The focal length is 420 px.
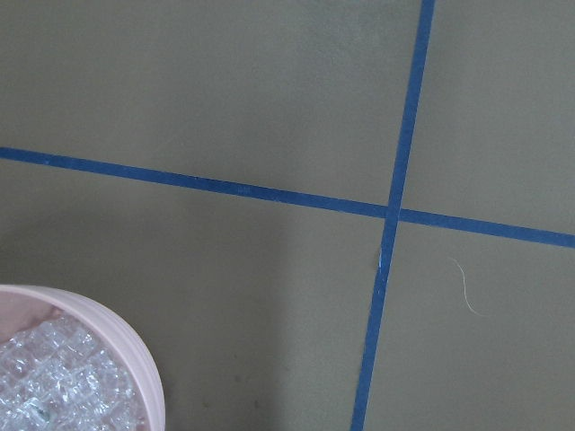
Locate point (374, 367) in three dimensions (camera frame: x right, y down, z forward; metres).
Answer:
(0.069, 0.125, 0.337)

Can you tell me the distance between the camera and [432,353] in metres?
0.33

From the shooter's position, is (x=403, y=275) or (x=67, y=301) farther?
(x=403, y=275)

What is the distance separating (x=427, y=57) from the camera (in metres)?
0.33

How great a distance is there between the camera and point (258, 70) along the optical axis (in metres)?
0.34

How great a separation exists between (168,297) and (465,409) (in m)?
0.26

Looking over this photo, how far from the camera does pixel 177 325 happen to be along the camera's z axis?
34.5 centimetres

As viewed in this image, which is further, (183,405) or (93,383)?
(183,405)

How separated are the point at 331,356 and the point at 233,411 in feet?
0.31

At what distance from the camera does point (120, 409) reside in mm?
297

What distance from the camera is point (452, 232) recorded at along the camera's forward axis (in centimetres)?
33.2

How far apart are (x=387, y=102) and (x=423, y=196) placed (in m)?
0.08

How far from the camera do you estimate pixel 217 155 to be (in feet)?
1.12

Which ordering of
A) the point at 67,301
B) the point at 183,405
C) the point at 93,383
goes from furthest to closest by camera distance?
the point at 183,405 > the point at 93,383 > the point at 67,301

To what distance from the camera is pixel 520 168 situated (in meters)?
0.33

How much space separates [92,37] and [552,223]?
0.40 metres

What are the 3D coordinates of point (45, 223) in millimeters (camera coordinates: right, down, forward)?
(-205, 8, 350)

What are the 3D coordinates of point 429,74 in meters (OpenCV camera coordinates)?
(0.112, -0.111, 0.331)

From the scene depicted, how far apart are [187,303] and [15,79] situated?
238 mm

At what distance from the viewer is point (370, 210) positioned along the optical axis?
1.099 ft

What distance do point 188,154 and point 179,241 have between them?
7.2 centimetres

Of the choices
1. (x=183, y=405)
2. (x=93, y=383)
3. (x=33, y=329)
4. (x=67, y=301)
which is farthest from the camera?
(x=183, y=405)
